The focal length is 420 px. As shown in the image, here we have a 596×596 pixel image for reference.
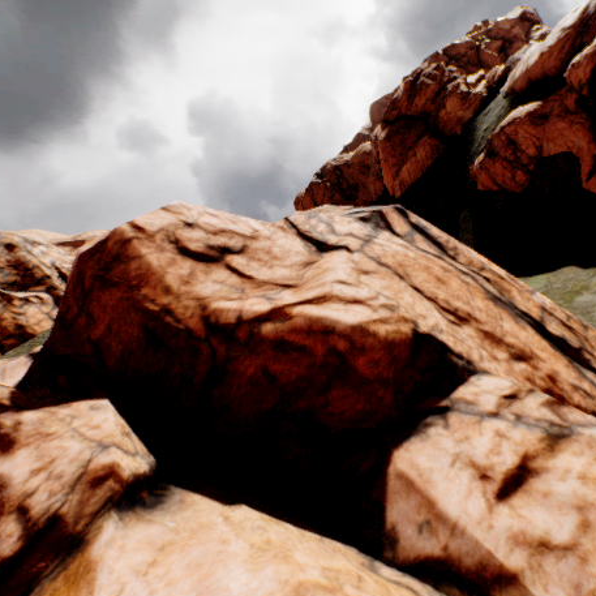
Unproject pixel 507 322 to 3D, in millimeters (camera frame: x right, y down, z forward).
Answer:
(4972, 565, 9644)

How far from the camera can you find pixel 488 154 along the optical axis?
992 inches

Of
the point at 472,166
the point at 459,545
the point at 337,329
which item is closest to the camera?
the point at 459,545

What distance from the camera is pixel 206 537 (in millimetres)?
4818

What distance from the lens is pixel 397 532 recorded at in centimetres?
527

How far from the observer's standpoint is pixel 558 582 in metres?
4.05

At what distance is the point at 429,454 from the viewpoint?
220 inches

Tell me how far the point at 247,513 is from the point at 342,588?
1.78 metres

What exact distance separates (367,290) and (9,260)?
5051 cm

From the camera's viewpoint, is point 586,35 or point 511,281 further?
point 586,35

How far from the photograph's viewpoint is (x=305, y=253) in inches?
359

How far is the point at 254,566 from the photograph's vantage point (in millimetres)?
4094

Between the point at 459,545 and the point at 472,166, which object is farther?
the point at 472,166

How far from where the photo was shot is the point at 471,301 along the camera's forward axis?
9446mm

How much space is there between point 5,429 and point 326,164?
61.3m

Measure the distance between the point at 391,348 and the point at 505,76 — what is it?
1359 inches

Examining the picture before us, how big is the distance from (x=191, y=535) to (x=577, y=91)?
1004 inches

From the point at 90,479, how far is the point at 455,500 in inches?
165

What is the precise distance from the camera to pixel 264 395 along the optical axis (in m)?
6.67

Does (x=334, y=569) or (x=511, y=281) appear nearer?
(x=334, y=569)

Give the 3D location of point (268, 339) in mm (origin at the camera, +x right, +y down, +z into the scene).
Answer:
(-452, 632, 6621)

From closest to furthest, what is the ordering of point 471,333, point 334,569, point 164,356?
point 334,569 < point 164,356 < point 471,333

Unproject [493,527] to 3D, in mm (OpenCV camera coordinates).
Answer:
(2145, 2488, 4613)
